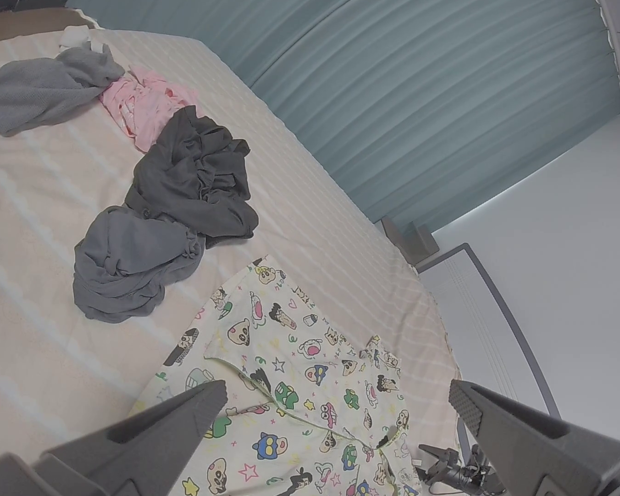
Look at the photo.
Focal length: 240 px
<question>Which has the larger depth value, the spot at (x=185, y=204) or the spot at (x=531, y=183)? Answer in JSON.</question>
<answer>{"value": "spot at (x=531, y=183)"}</answer>
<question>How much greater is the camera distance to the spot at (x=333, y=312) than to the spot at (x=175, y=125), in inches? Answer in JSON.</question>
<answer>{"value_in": 8.3}</answer>
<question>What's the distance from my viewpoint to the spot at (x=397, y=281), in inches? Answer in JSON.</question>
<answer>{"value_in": 42.6}</answer>
